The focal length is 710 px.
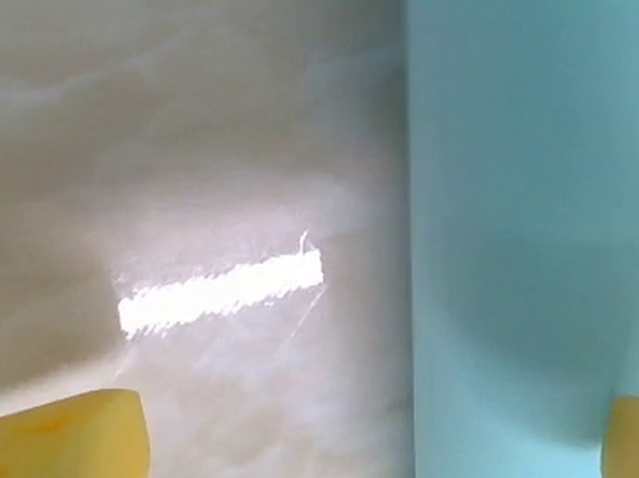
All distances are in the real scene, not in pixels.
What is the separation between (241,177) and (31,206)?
28mm

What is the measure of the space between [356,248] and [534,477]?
0.153 feet

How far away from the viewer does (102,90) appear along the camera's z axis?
9.2 centimetres

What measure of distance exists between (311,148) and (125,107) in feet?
0.091

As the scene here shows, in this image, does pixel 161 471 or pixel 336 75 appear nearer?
pixel 336 75

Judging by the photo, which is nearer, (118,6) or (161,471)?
(118,6)

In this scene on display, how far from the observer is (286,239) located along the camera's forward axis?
0.366ft

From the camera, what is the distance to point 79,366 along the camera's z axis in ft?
0.355

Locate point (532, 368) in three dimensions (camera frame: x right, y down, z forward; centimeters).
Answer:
(3.1, 1.9, 10.3)

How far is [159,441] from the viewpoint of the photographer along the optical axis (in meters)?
0.119

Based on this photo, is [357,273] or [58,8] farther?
[357,273]

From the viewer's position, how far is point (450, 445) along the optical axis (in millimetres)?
119

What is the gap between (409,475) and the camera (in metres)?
0.146

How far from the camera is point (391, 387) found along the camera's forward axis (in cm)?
13.4

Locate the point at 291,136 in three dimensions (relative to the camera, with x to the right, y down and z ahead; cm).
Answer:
(-0.4, -1.5, 10.4)

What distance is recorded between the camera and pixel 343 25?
0.099 metres

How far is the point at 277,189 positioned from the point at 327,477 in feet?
0.200

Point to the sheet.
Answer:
(579, 93)
